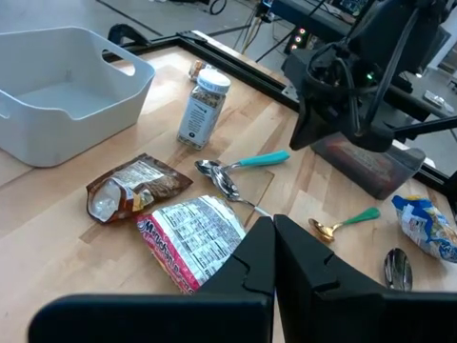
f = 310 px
The side of the gripper that the small bottle is on is the left.
The Euclidean distance from the gripper fingertips to the brown packet at 134,186 is 26.1 centimetres.
From the viewpoint of this photo, the small bottle is 42.0 centimetres away.
The straight-line distance between the gripper tips and the red-and-white packet at 192,237 is 17.8 centimetres.
